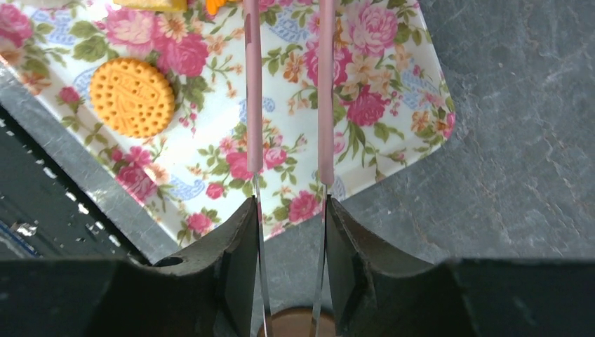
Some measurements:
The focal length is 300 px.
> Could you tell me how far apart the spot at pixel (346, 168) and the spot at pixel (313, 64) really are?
78 millimetres
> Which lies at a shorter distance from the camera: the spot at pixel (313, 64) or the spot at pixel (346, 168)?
the spot at pixel (313, 64)
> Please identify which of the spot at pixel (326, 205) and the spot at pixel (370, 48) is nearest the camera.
the spot at pixel (326, 205)
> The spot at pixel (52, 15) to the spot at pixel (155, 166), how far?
102 millimetres
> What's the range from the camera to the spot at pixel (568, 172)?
241 millimetres
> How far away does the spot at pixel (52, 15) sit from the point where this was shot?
168 millimetres
